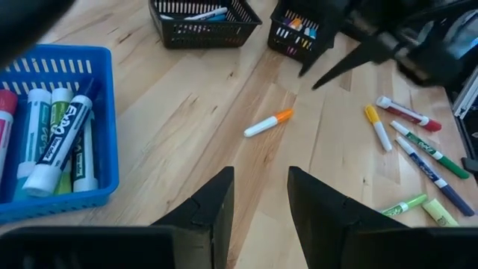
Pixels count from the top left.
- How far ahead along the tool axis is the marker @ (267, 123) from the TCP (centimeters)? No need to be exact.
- About 20 cm
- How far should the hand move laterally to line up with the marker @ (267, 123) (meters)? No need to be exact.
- Right by 0.02 m
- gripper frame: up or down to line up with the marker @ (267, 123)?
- Down
